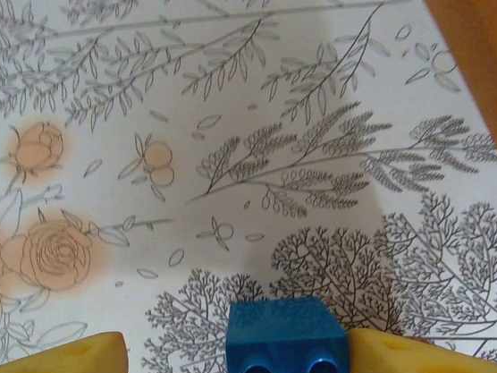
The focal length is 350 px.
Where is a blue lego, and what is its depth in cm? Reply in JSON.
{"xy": [286, 344], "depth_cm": 8.9}
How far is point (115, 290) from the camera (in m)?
0.129
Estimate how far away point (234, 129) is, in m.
0.126
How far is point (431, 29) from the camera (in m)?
0.122
